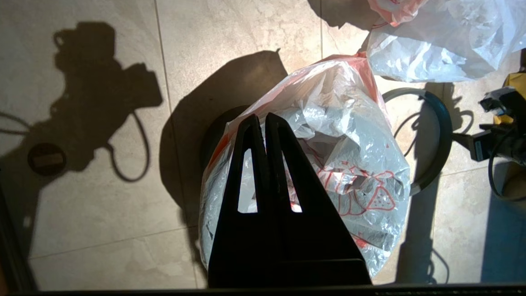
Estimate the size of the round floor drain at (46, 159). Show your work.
Real span ≈ 6.1 cm
Edges: (46, 143), (46, 175)
Span in pixels = 175 - 143 = 32 px
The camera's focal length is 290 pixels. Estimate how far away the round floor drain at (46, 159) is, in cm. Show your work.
Depth = focal length · real span / span in pixels = 290 · 6.1 / 32 = 55.3 cm
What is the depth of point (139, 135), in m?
0.554
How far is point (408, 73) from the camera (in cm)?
57.3
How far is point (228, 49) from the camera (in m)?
0.553
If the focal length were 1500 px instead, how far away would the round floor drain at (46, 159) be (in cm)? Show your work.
Depth = focal length · real span / span in pixels = 1500 · 6.1 / 32 = 285.9 cm
